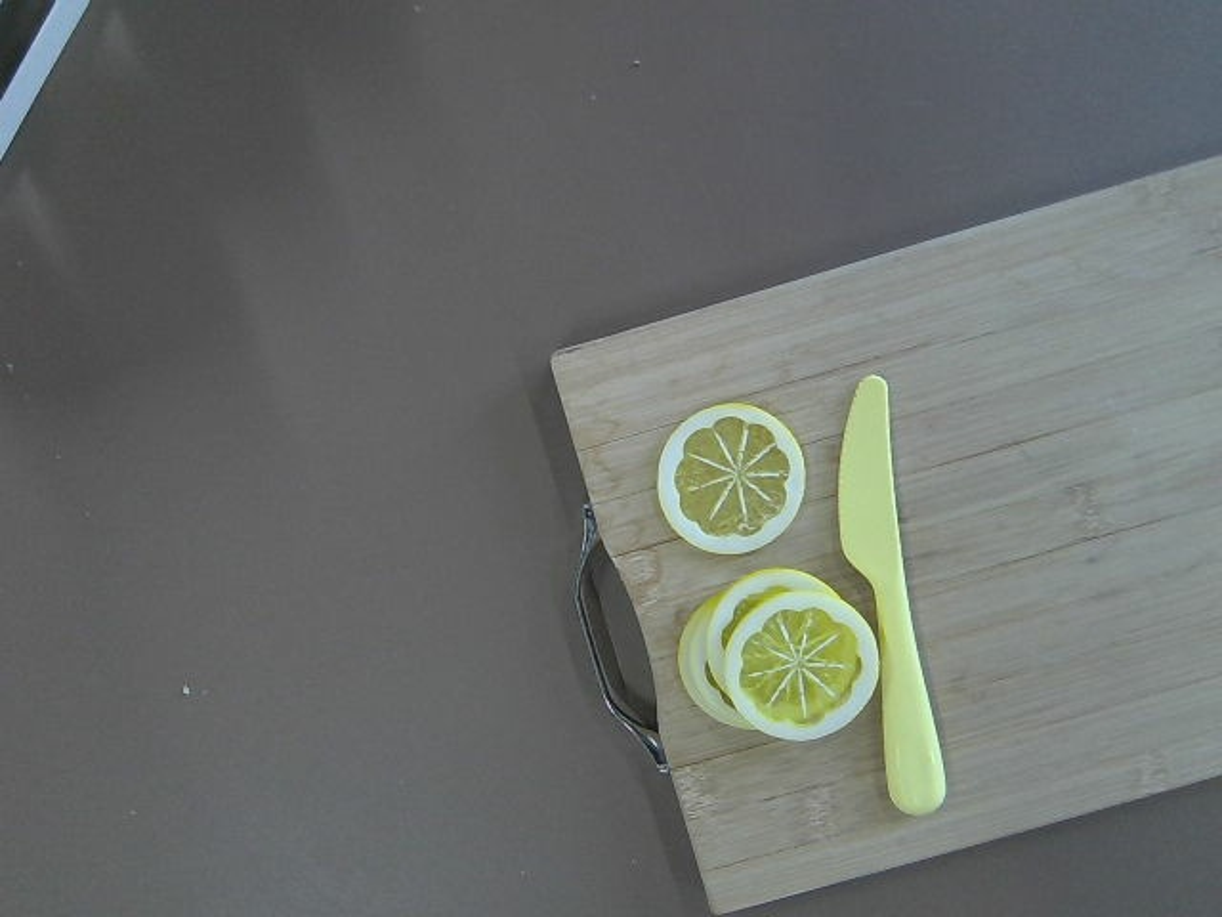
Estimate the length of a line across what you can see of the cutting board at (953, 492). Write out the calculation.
Real span ≈ 23.3 cm
Opposite edges: (884, 256), (1049, 821)
Span in the image = √((1049 - 884)² + (821 - 256)²) = 589 px
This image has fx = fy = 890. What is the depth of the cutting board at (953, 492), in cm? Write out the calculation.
Depth = focal length × real span / span in the image = 890 × 23.3 / 589 = 35.2 cm
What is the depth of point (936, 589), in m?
0.349
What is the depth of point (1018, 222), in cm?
34.2
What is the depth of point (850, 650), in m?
0.335
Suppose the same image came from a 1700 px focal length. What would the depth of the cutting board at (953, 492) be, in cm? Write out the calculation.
Depth = focal length × real span / span in the image = 1700 × 23.3 / 589 = 67.2 cm
